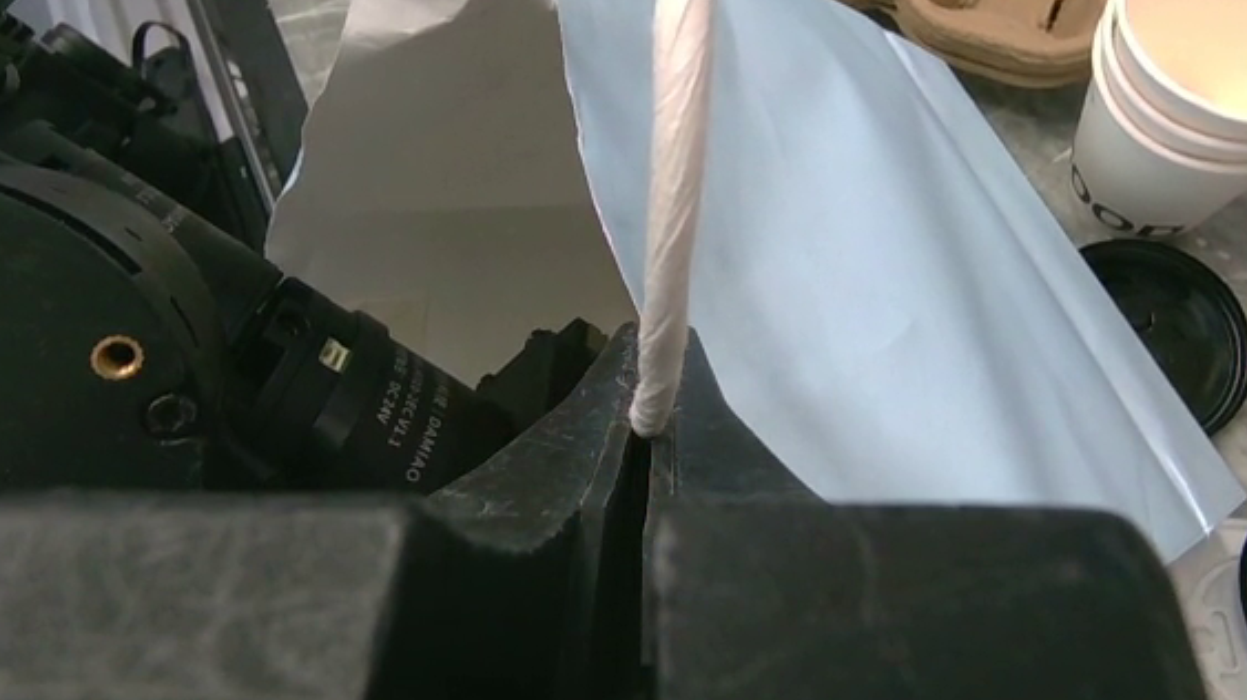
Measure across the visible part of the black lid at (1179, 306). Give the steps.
Real size ≈ 7.8 cm
Opposite edges: (1134, 240), (1244, 399)
Size in the image = √((1244 - 1134)² + (399 - 240)²) = 193 px
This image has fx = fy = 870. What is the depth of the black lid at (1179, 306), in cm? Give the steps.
Depth = focal length × real size / size in the image = 870 × 7.8 / 193 = 35.2 cm
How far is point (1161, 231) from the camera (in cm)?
38.0
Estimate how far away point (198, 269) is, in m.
0.151
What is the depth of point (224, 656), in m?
0.030
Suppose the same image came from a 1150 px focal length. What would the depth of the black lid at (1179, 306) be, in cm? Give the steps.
Depth = focal length × real size / size in the image = 1150 × 7.8 / 193 = 46.5 cm
